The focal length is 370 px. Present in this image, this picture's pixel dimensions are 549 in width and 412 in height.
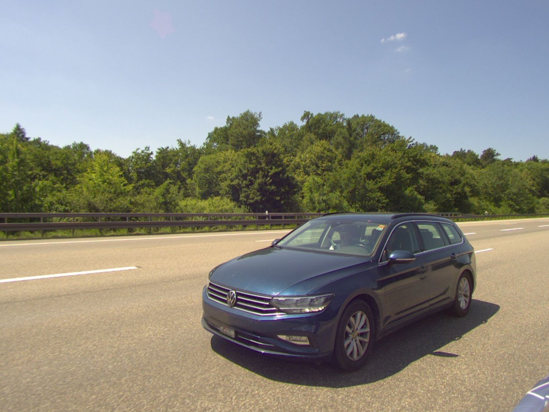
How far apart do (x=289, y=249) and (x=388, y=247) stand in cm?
116

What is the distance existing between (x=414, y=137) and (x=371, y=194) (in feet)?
70.8

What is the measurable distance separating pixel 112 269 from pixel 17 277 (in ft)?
6.34

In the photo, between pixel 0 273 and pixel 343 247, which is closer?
pixel 343 247

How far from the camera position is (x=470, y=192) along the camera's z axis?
2534 inches

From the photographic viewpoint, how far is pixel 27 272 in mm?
7684

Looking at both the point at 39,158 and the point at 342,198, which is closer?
the point at 342,198

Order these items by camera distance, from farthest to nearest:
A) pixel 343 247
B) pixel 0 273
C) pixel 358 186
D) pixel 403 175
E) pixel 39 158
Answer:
pixel 39 158 > pixel 403 175 > pixel 358 186 > pixel 0 273 > pixel 343 247

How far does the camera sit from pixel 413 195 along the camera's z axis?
53843 mm

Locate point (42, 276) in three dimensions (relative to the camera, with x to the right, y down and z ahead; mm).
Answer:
(-4818, 1413, 7303)

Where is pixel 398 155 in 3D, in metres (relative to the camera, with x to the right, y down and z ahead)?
(16.89, -6.65, 52.94)

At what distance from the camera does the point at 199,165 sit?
249ft

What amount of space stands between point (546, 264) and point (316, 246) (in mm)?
9301

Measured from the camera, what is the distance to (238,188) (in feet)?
108

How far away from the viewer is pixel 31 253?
10596 mm

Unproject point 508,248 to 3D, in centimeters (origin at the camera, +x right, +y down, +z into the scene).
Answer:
(905, 159, 1537)

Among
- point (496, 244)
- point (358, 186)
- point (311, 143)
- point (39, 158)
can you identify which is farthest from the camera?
point (39, 158)

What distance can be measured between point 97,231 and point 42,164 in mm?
65066

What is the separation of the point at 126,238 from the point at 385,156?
133 feet

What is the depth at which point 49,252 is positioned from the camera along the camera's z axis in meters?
11.2

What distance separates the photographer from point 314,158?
61.7 m

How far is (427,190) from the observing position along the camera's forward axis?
59298 millimetres
